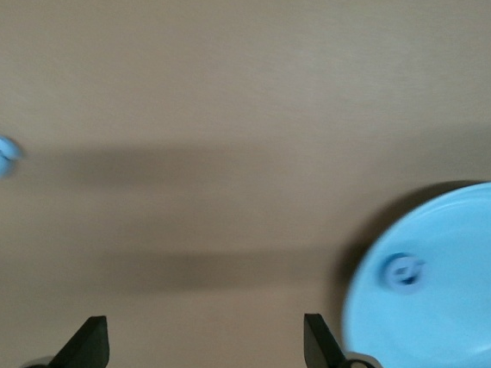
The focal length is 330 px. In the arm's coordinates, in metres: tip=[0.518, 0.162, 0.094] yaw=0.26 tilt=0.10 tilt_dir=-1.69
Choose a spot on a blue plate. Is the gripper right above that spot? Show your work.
Blue plate: pixel (424, 302)
Where the gripper would land: (217, 249)
Error right in the image ≈ 0.164 m
Error up in the image ≈ -0.044 m
Image right, in the arm's axes = (cos(yaw), sin(yaw)) = (cos(0.26), sin(0.26)) = (0.966, 0.257)
Image up, in the arm's axes = (-sin(yaw), cos(yaw)) = (-0.257, 0.966)
Move = error right * image right + error up * image up = 0.164 * (0.966, 0.257) + (-0.044) * (-0.257, 0.966) = (0.170, 0.000) m
Goal = tip + move = (0.518, 0.162) + (0.170, 0.000) = (0.688, 0.162) m
Length of the move = sqrt(0.170^2 + 0.000^2) = 0.170 m
Lined up (within 0.02 m)? 0.170 >= 0.02, so no
